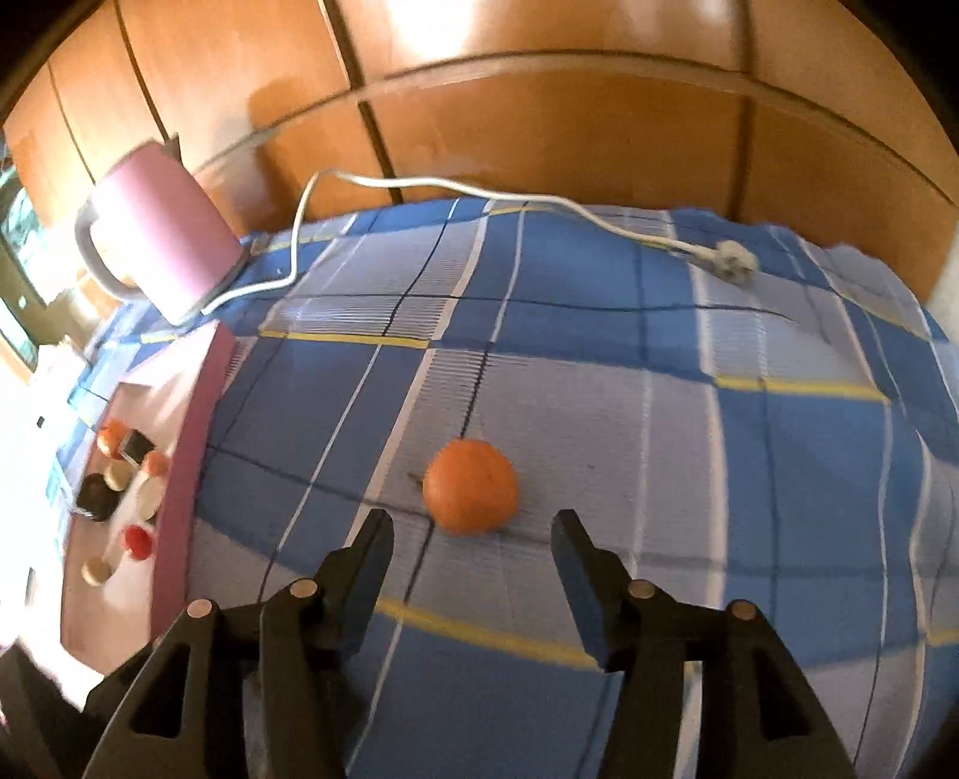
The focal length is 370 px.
Guess how far the orange fruit near <471, 493> is from the lens. (in inches) Number only.

5.7

Give me the range from the camera to the pink kettle. (in inches) Number only.

11.9

To pick up the orange fruit near <471, 493>, how wide is it across (inches)? Number only.

1.6

